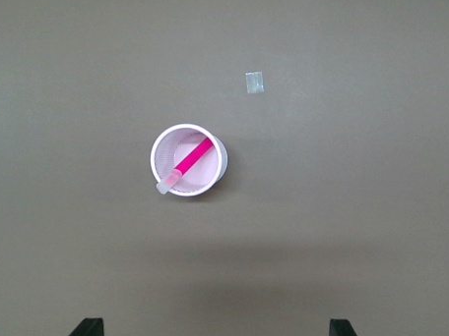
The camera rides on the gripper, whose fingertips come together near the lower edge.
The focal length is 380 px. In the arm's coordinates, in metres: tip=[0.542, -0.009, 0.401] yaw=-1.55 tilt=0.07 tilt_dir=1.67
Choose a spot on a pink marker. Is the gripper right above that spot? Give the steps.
Pink marker: at (181, 169)
Spot straight below the gripper: (254, 200)
Error right in the image ~ -0.096 m
Error up in the image ~ 0.050 m
Image right, in the arm's axes = (cos(yaw), sin(yaw)) = (cos(-1.55), sin(-1.55)) = (0.021, -1.000)
Image up, in the arm's axes = (-sin(yaw), cos(yaw)) = (1.000, 0.021)
Move = error right * image right + error up * image up = -0.096 * (0.021, -1.000) + 0.050 * (1.000, 0.021) = (0.048, 0.097) m
Target = tip + move = (0.542, -0.009) + (0.048, 0.097) = (0.590, 0.088) m
Length of the move = sqrt(0.048**2 + 0.097**2) = 0.108 m
Lined up (within 0.02 m)? 0.108 >= 0.02, so no
